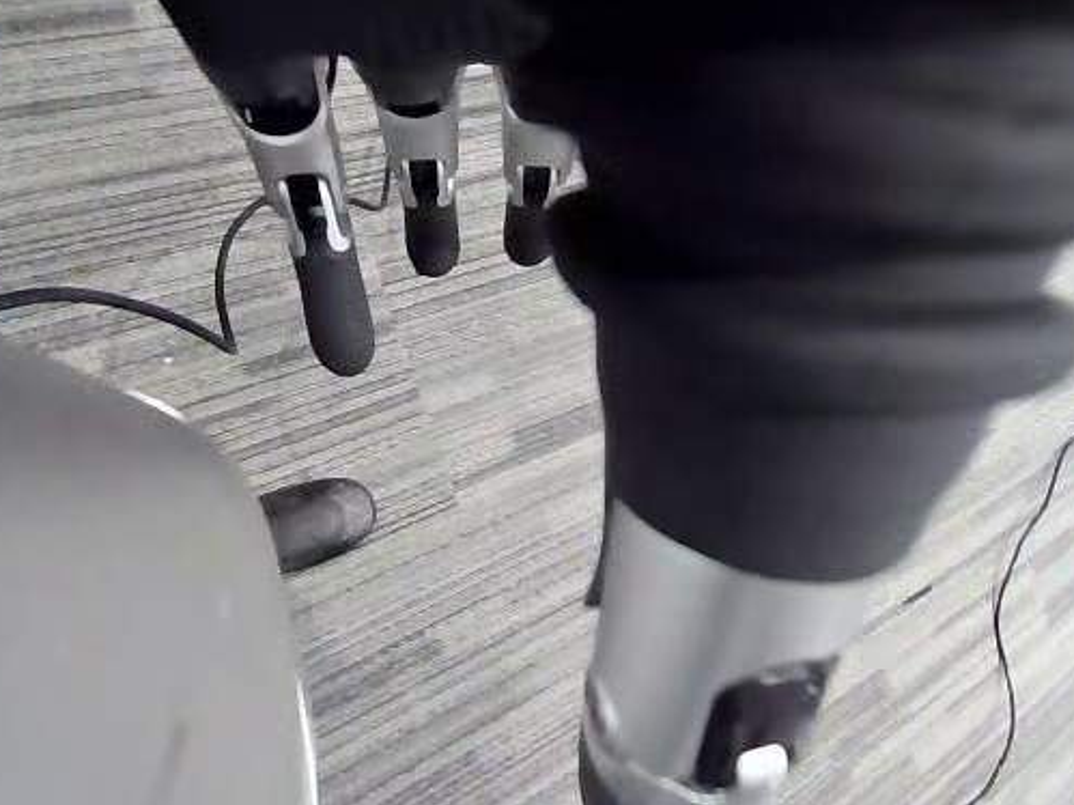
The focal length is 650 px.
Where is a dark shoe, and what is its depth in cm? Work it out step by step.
Position in the image: (319, 517)
Edges: (311, 481), (333, 556)
Apparent size = sqrt((333 - 311)**2 + (556 - 481)**2) = 78 px
Physical size ~ 6.8 cm
Distance = focal length * physical size / apparent size = 650 * 6.8 / 78 = 56.7 cm
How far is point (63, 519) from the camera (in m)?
0.141
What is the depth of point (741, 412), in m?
0.066
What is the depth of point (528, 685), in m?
0.642
